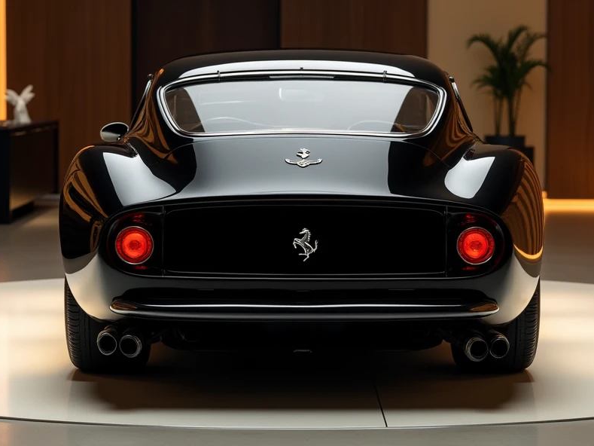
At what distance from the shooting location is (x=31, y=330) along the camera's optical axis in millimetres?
4804

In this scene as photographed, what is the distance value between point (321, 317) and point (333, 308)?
44mm

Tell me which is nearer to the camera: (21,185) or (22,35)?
(21,185)

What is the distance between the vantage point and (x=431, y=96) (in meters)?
4.04

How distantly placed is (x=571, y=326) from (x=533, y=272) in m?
1.56

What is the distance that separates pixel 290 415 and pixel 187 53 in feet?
36.3

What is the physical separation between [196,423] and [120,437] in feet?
0.83

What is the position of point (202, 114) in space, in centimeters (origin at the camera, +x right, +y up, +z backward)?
(-33, 37, -391)

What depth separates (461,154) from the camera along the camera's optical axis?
3649 millimetres

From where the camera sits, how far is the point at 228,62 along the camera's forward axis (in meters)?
4.23

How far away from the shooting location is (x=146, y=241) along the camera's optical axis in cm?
332

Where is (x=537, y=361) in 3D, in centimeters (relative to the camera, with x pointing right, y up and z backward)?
(89, -52, -419)

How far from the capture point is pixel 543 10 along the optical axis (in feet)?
44.3

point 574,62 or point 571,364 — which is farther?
point 574,62

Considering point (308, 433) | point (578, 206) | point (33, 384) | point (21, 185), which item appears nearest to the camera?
point (308, 433)

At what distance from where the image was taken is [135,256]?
333 cm

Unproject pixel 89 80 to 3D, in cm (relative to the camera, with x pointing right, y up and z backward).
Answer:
(-251, 172, -1364)

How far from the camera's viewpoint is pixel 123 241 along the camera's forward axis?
334 cm

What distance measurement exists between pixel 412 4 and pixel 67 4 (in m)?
4.15

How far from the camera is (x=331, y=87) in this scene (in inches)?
159

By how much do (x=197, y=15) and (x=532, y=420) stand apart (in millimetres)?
11098

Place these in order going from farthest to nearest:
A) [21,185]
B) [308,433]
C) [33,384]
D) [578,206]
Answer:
[578,206], [21,185], [33,384], [308,433]

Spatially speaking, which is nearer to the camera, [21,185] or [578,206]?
[21,185]
